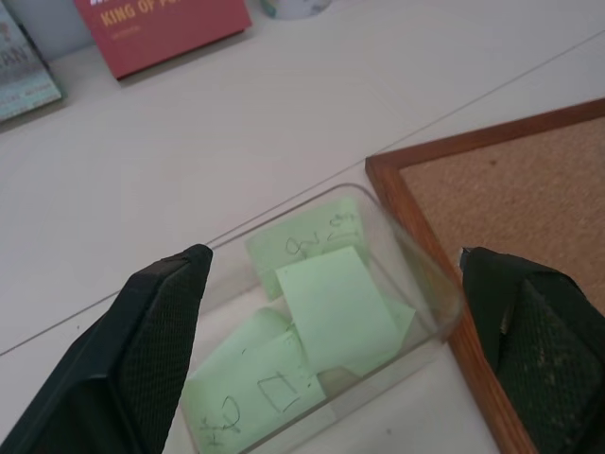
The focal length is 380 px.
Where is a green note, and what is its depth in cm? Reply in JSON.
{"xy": [331, 227], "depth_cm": 20.8}
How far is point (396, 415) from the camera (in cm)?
19.1
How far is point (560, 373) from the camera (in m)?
0.063
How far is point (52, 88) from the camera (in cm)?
39.4
